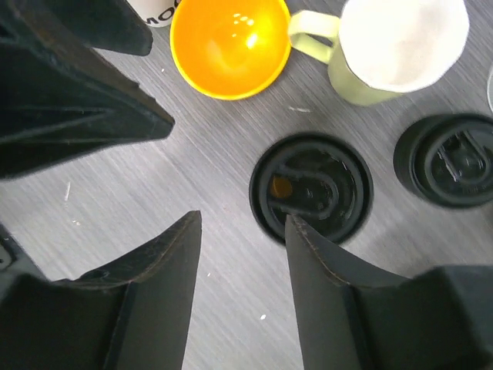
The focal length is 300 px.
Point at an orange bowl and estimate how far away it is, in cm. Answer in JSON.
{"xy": [229, 44], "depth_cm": 30.2}
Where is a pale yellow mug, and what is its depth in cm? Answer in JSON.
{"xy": [379, 59], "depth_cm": 20.7}
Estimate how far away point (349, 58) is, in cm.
20.8
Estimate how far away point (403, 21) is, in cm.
20.3
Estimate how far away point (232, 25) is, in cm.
29.6
